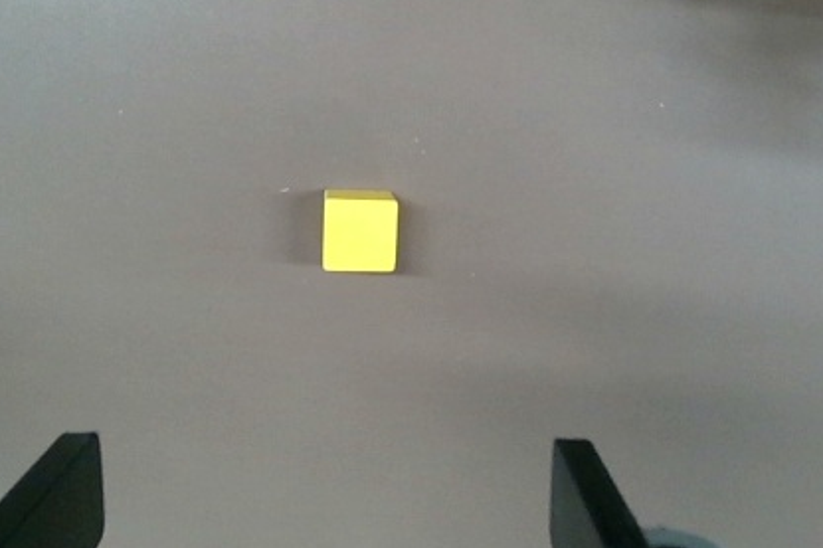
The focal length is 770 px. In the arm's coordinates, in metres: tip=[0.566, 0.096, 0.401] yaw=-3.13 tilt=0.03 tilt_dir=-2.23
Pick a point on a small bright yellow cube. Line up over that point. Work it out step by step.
Small bright yellow cube: at (361, 216)
Going straight down, the gripper lands at: (353, 219)
Offset right in the picture ~ 0.005 m
Offset up in the picture ~ 0.002 m
Picture right, in the arm's axes = (cos(yaw), sin(yaw)) = (cos(-3.13), sin(-3.13)) = (-1.000, -0.012)
Picture up, in the arm's axes = (-sin(yaw), cos(yaw)) = (0.012, -1.000)
Move = offset right * picture right + offset up * picture up = 0.005 * (-1.000, -0.012) + 0.002 * (0.012, -1.000) = (-0.005, -0.002) m
Target = tip + move = (0.566, 0.096) + (-0.005, -0.002) = (0.561, 0.094) m
Distance to move = sqrt((-0.005)**2 + (-0.002)**2) = 0.005 m
Lined up to begin with (within 0.02 m)? 0.005 < 0.02, so yes
